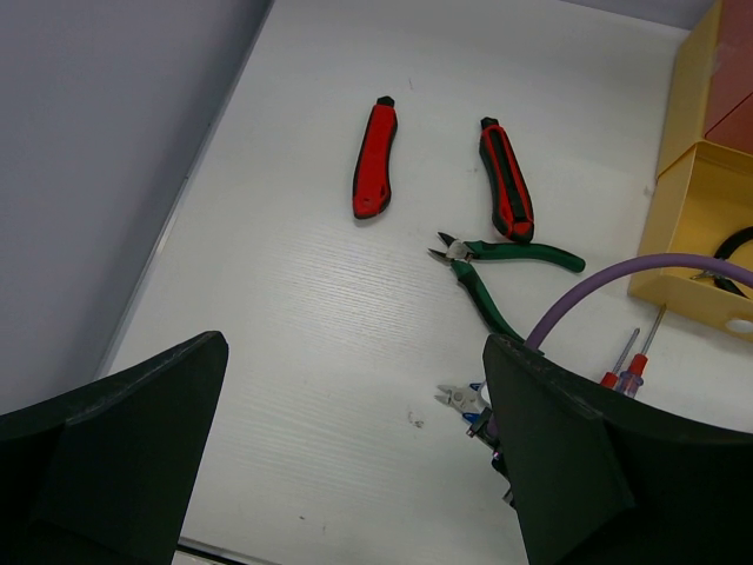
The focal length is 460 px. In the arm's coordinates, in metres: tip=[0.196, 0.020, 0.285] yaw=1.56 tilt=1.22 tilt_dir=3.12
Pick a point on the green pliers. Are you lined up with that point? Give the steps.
Green pliers: pixel (459, 253)
Spot straight below the gripper: (353, 413)
Gap right in the picture ≈ 0.101 m
Gap up in the picture ≈ 0.152 m
Picture right, in the arm's axes = (cos(yaw), sin(yaw)) = (cos(1.56), sin(1.56)) = (0.011, 1.000)
Picture up, in the arm's axes = (-sin(yaw), cos(yaw)) = (-1.000, 0.011)
Move = gap right × picture right + gap up × picture up = 0.101 × (0.011, 1.000) + 0.152 × (-1.000, 0.011) = (-0.151, 0.103) m
New position = tip + move = (0.196, 0.020) + (-0.151, 0.103) = (0.045, 0.123) m
Distance to move = √((-0.151)² + 0.103²) = 0.183 m
Lined up (within 0.02 m)? 0.183 ≥ 0.02, so no
